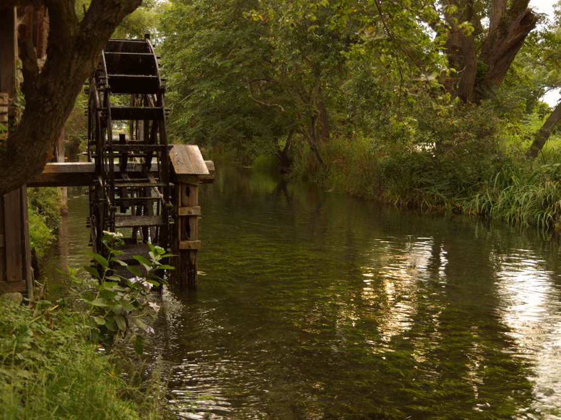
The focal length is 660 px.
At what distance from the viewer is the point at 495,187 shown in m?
18.0

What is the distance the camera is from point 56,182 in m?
9.45

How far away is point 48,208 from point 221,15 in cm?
1504

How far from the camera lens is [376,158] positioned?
2193cm

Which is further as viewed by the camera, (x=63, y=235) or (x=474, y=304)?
(x=63, y=235)

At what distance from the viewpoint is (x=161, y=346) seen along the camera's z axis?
6910 mm

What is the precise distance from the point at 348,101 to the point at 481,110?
4.88 meters

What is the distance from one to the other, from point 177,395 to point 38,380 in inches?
79.9

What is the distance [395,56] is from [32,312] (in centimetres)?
548

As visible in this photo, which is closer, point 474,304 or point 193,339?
point 193,339

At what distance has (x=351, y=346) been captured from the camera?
7.07 metres

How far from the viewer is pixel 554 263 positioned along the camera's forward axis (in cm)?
1173

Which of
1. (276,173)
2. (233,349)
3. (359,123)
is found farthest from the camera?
(276,173)

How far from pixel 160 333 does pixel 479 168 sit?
1347 cm

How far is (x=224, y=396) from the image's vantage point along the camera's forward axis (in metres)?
5.61

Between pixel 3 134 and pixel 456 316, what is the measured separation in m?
5.70

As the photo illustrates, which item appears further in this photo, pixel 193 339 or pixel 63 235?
pixel 63 235

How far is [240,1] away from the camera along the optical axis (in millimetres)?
25146

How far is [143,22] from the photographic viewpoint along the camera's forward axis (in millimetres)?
31866

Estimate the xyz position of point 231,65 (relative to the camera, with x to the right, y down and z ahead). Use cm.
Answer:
(-199, -583, 2644)

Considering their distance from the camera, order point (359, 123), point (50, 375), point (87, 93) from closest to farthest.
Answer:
point (50, 375) < point (87, 93) < point (359, 123)

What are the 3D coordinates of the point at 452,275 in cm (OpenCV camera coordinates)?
(281, 108, 1071)

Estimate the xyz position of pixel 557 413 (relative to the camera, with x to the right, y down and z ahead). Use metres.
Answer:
(2.27, 1.67, 5.36)
